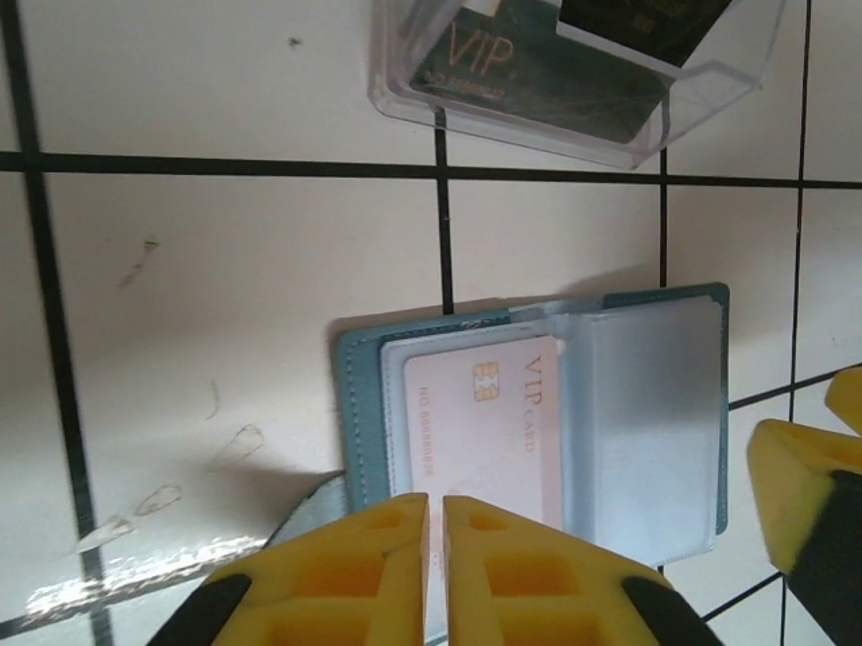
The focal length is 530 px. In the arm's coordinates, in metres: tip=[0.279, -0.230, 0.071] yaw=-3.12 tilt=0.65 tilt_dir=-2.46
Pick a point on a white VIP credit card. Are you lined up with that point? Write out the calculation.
White VIP credit card: at (482, 431)
Going straight down, the gripper lands at: (318, 434)
Error right in the picture: about 0.049 m
Error up in the picture: about -0.004 m
Picture right, in the arm's axes = (cos(yaw), sin(yaw)) = (cos(-3.12), sin(-3.12)) = (-1.000, -0.022)
Picture up, in the arm's axes = (-sin(yaw), cos(yaw)) = (0.022, -1.000)
Move = error right * picture right + error up * picture up = 0.049 * (-1.000, -0.022) + (-0.004) * (0.022, -1.000) = (-0.049, 0.003) m
Target = tip + move = (0.279, -0.230) + (-0.049, 0.003) = (0.230, -0.227) m
Distance to move = sqrt((-0.049)^2 + 0.003^2) = 0.049 m
Lined up (within 0.02 m)? 0.049 >= 0.02, so no
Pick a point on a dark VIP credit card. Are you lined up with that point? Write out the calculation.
Dark VIP credit card: at (532, 74)
Going straight down, the gripper lands at: (318, 434)
Error right in the picture: about 0.056 m
Error up in the picture: about 0.100 m
Picture right, in the arm's axes = (cos(yaw), sin(yaw)) = (cos(-3.12), sin(-3.12)) = (-1.000, -0.022)
Picture up, in the arm's axes = (-sin(yaw), cos(yaw)) = (0.022, -1.000)
Move = error right * picture right + error up * picture up = 0.056 * (-1.000, -0.022) + 0.100 * (0.022, -1.000) = (-0.054, -0.101) m
Target = tip + move = (0.279, -0.230) + (-0.054, -0.101) = (0.225, -0.331) m
Distance to move = sqrt((-0.054)^2 + (-0.101)^2) = 0.115 m
Lined up (within 0.02 m)? 0.115 >= 0.02, so no
